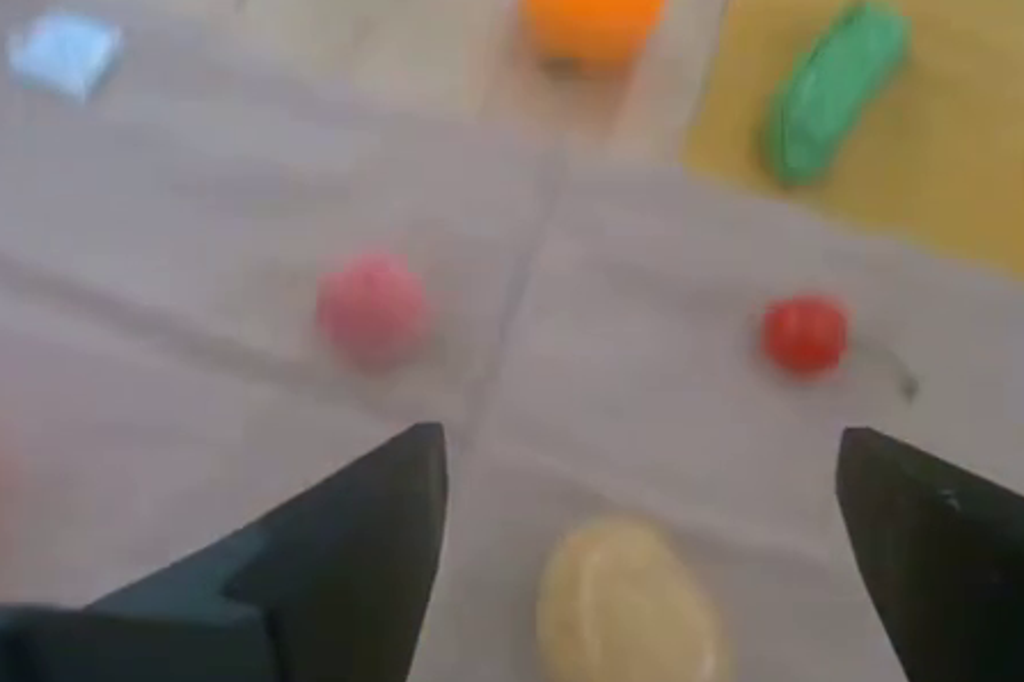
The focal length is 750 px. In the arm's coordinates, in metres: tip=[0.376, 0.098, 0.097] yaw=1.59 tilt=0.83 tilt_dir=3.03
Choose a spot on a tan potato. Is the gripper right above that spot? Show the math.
Tan potato: at (628, 628)
Spot straight below the gripper: (568, 572)
Gap right in the image ≈ 0.012 m
Gap up in the image ≈ -0.013 m
Image right, in the arm's axes = (cos(yaw), sin(yaw)) = (cos(1.59), sin(1.59)) = (-0.019, 1.000)
Image up, in the arm's axes = (-sin(yaw), cos(yaw)) = (-1.000, -0.019)
Move = gap right * image right + gap up * image up = 0.012 * (-0.019, 1.000) + (-0.013) * (-1.000, -0.019) = (0.013, 0.012) m
New position = tip + move = (0.376, 0.098) + (0.013, 0.012) = (0.389, 0.110) m
Distance to move = sqrt(0.013^2 + 0.012^2) = 0.018 m
Lined up (within 0.02 m)? 0.018 < 0.02, so yes
